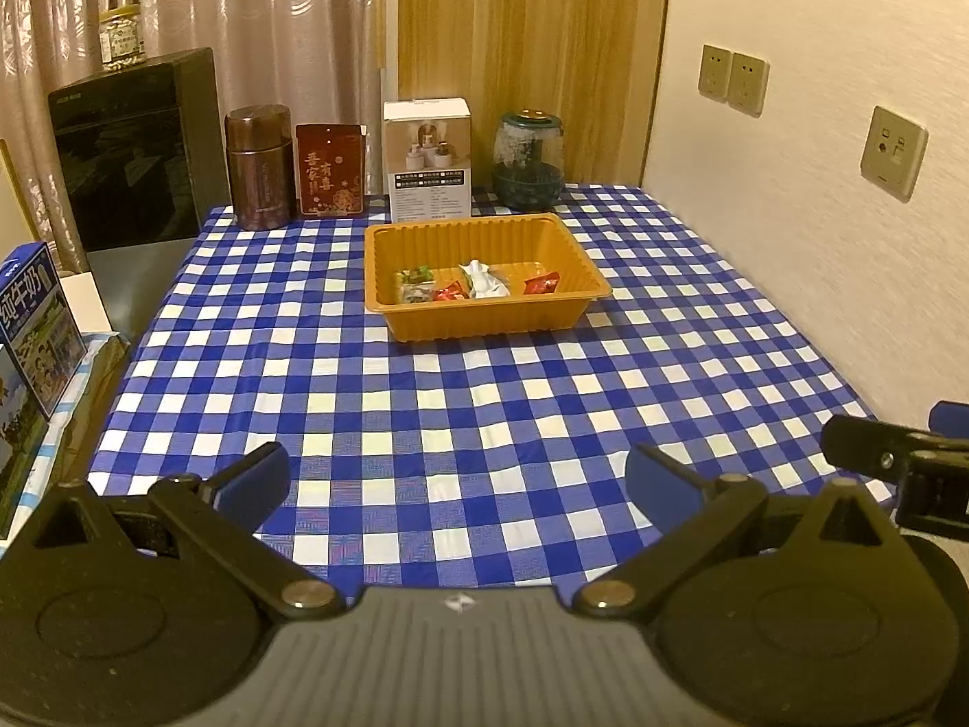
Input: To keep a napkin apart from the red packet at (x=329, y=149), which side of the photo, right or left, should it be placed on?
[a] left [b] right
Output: b
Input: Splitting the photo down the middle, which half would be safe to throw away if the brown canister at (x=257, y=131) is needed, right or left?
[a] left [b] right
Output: b
